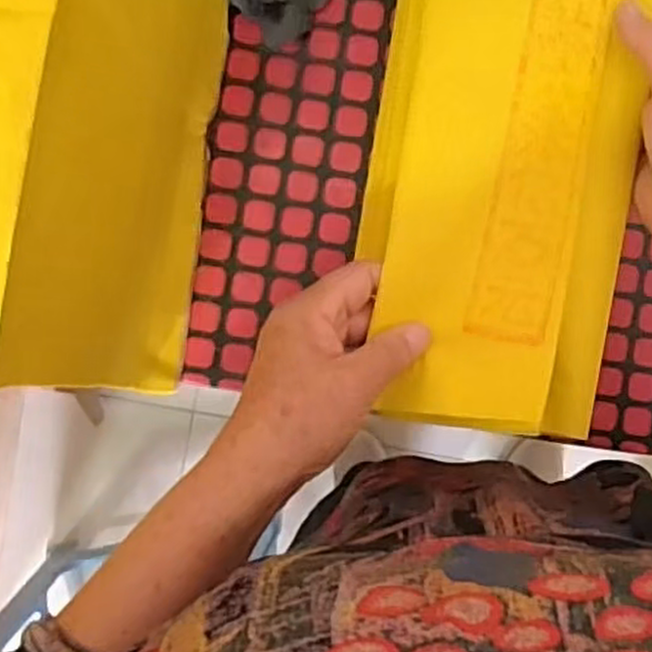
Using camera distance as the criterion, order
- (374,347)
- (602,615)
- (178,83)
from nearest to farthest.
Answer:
(602,615) → (374,347) → (178,83)

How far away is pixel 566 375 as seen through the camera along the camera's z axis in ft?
1.25

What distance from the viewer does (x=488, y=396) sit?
370 mm

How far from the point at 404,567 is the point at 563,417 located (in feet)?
0.51

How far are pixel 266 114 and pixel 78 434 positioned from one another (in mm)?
955

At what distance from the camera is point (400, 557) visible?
27.5 centimetres

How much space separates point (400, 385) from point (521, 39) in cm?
18.9

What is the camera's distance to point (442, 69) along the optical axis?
1.294ft

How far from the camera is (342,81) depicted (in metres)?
0.54

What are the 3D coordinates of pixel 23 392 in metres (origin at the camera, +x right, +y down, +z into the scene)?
(-0.484, 0.111, 1.300)

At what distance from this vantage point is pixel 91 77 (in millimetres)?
368

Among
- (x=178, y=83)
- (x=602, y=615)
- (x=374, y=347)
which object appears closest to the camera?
(x=602, y=615)

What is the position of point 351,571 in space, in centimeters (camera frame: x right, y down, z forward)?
(1.0, 8.6, 26.3)

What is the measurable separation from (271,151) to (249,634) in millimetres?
369

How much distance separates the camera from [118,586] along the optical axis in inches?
12.80

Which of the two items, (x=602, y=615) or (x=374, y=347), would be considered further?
(x=374, y=347)

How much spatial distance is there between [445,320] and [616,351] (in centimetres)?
19.8

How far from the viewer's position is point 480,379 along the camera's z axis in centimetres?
37.3

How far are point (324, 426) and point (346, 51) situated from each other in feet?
1.02

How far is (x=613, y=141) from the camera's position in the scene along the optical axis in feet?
1.25

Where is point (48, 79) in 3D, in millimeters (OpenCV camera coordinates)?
(-108, -97, 321)

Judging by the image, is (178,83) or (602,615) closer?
(602,615)
